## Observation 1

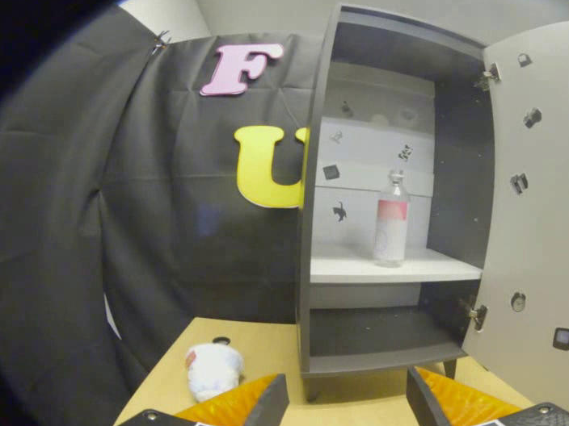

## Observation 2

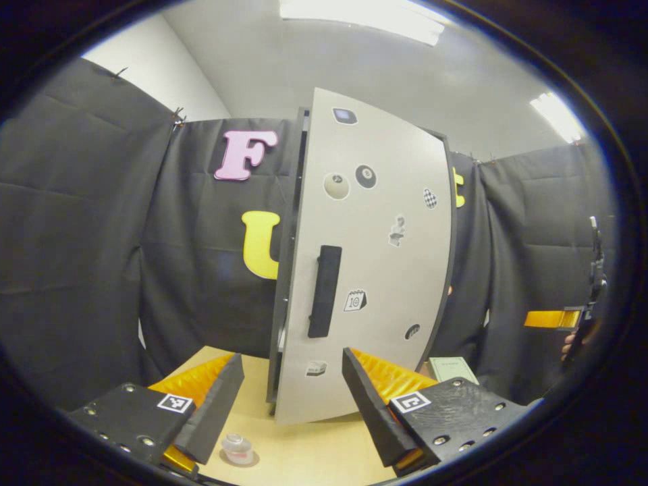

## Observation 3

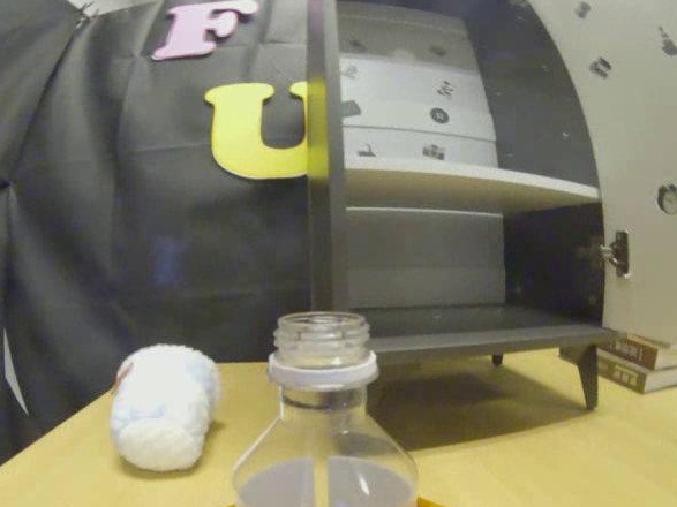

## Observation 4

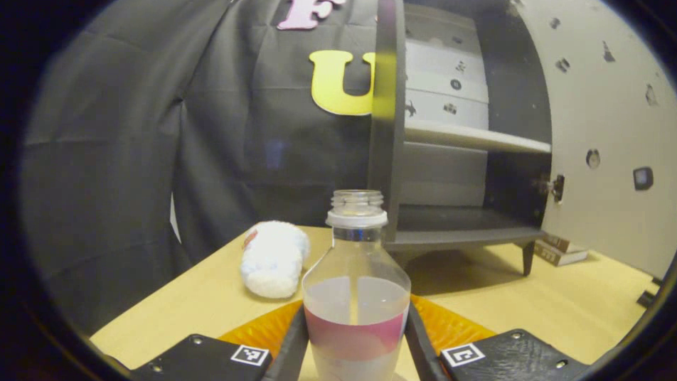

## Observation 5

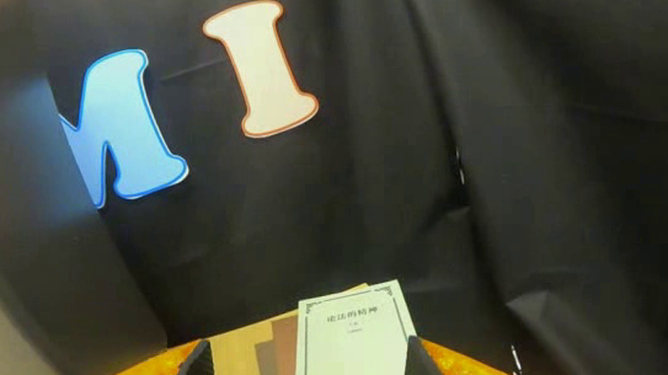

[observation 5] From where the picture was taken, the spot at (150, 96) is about 26.7 in away.
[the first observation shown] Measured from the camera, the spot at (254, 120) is 34.1 in away.
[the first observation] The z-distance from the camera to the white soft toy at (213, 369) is 16.8 in.
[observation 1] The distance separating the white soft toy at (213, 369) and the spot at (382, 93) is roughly 35.7 in.
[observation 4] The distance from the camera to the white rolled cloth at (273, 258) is 13.5 in.
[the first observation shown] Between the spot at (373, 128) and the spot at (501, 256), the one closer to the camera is the spot at (501, 256).
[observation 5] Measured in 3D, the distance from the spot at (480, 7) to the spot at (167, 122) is 24.9 in.
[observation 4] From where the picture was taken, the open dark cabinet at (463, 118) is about 22.9 in away.
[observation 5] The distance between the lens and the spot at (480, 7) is 24.0 in.
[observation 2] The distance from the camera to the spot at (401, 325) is 16.1 in.
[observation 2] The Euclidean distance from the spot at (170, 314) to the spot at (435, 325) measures 41.8 in.
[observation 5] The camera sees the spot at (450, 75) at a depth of 26.5 in.
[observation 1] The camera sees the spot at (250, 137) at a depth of 33.7 in.
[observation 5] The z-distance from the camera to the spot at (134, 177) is 26.3 in.
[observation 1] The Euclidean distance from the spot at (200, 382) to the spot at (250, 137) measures 31.9 in.
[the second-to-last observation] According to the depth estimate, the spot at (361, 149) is 30.3 in from the camera.
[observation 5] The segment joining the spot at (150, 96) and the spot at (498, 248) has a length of 29.1 in.
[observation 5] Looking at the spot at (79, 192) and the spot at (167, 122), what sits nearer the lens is the spot at (79, 192).
